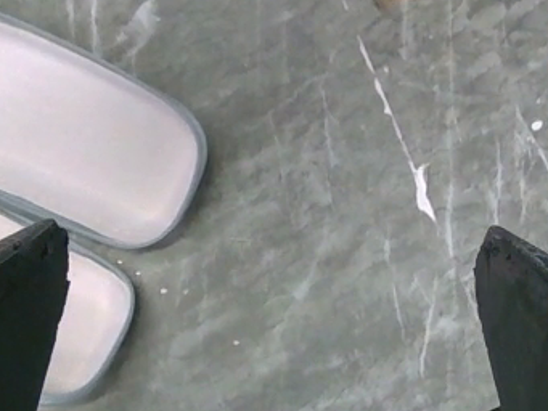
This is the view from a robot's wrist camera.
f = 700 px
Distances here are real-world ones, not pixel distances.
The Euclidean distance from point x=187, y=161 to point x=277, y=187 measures 6 centimetres.
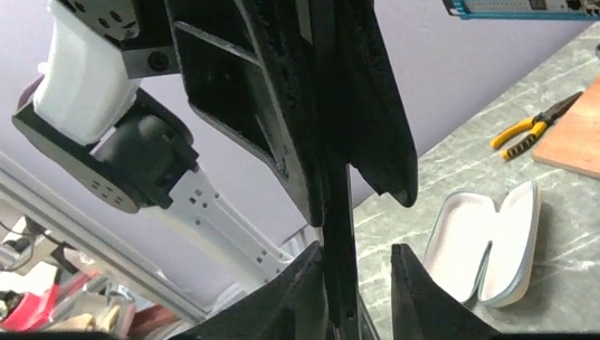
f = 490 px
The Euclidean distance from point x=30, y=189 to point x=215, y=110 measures 76 centimetres.
